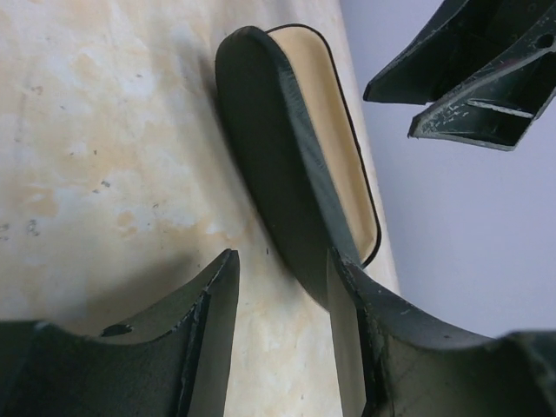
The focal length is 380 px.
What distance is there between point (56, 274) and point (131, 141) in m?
0.054

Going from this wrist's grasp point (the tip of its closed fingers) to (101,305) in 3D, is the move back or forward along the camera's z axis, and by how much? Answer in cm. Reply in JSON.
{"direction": "back", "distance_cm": 3.9}

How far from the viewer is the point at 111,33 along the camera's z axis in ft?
0.442

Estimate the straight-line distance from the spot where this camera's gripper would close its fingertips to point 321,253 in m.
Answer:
0.038

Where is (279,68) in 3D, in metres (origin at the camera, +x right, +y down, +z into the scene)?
(0.001, -0.056, 0.149)

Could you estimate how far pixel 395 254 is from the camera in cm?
65.9

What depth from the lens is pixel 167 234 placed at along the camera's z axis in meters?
0.141

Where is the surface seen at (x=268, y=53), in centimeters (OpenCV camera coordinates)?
(-0.4, -6.2, 14.9)

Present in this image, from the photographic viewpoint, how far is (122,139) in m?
0.130

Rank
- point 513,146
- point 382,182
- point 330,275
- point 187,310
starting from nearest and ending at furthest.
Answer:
1. point 187,310
2. point 330,275
3. point 513,146
4. point 382,182

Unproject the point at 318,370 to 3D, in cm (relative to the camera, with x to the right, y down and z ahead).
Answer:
(2.6, 10.6, 24.5)

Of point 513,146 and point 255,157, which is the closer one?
point 255,157

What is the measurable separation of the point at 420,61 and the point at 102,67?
19.5 centimetres

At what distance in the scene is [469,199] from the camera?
1.990 ft

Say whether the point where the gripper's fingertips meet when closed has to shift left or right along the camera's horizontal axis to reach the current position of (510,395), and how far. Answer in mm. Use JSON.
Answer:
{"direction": "right", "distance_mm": 19}

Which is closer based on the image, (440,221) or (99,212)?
(99,212)

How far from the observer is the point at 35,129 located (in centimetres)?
10.2

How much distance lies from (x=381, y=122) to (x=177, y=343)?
0.650 metres

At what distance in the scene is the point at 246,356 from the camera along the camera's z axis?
17.3 cm

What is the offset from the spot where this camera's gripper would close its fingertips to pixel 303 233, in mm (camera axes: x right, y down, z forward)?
(11, -7, 34)

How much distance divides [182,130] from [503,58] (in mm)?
177

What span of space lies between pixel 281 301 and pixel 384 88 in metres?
0.148

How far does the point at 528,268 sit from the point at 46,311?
2.168 feet

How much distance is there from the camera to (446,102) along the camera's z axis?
20.6 cm

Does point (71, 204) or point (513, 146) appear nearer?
point (71, 204)

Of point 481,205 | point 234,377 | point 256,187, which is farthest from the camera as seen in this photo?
point 481,205

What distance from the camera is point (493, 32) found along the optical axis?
241mm
